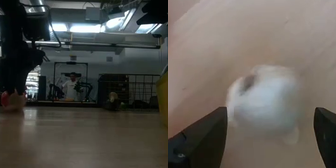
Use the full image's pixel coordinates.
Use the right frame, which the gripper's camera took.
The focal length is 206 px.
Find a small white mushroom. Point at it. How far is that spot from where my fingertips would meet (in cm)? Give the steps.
Where the fingertips would meet: at (264, 117), depth ~ 11.0 cm
Small white mushroom: at (267, 102), depth ~ 14.3 cm
Forward = object depth - fingertip depth = 14.3 - 11.0 = 3.3 cm
Right of the fingertips ~ 0.5 cm
Down from the fingertips ~ -0.4 cm
Straight-line distance = sqrt(forward**2 + right**2 + down**2) = sqrt(3.3**2 + 0.5**2 + (-0.4)**2) = 3.4 cm
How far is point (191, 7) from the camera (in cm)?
13.4
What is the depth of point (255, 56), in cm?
14.2
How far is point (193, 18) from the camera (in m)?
0.135
